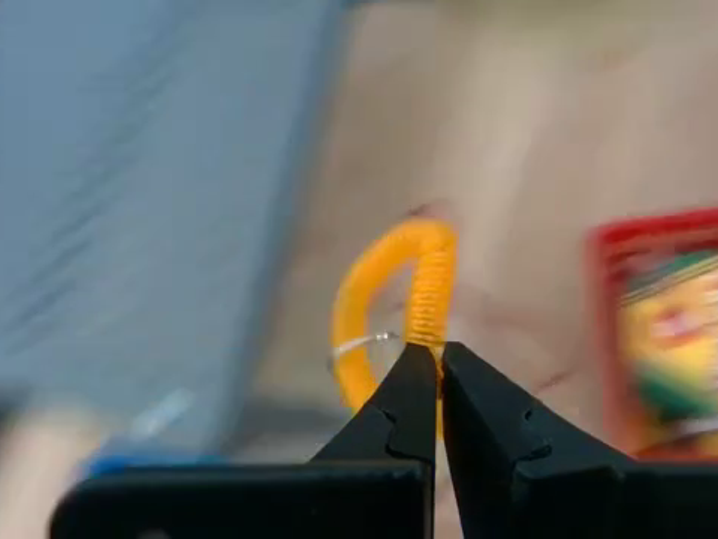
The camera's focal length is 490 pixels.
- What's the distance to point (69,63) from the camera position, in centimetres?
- Roughly 45.4 centimetres.
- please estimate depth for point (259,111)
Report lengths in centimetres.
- Roughly 36.3 centimetres.
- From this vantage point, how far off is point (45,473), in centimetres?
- Roughly 34.2 centimetres.
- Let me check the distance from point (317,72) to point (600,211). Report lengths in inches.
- Roughly 8.6 inches.
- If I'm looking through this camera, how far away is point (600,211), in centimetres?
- Roughly 26.1 centimetres.
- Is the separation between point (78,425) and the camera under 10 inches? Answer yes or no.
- No.
